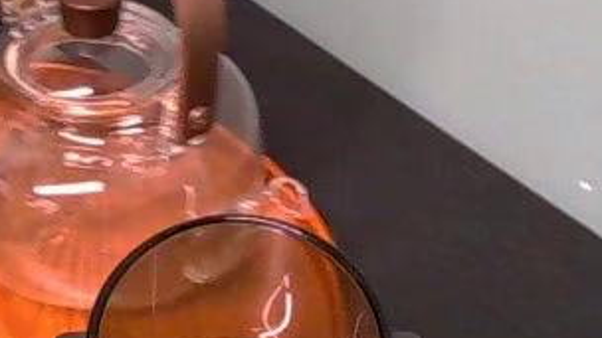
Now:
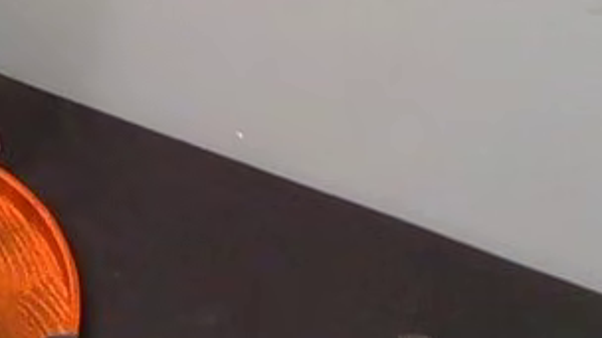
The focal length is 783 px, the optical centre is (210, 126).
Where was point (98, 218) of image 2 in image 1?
[393, 264]
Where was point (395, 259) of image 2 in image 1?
out of view
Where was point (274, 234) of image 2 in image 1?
out of view
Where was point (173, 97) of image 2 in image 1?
[508, 120]
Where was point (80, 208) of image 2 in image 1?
[374, 245]
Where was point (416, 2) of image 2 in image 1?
out of view
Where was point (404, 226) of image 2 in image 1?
out of view
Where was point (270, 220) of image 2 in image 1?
out of view
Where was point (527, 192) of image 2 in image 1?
out of view
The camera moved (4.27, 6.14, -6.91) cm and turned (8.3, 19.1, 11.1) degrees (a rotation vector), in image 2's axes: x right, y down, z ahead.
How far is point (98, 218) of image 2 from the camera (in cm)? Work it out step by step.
In image 1: (393, 264)
Lens distortion: small
Corrected for the turn = (393, 264) rotated by (-8.3, -19.1, -11.1) degrees = (166, 366)
Shift in y = 366 - 218 = 148 px
Pixels from centre = 366 - 126 = 240 px
Depth = (focal length * move down - pixels from centre * move ahead) / shift = (783 * 6.14 - 240 * (-6.91)) / 148 = (4807.62 - (-1658.4)) / 148 = 6466.02 / 148 = 43.7 cm
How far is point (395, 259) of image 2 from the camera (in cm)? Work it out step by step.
In image 1: out of view, so can't triangulate
Estimated depth ≈ 41.7 cm
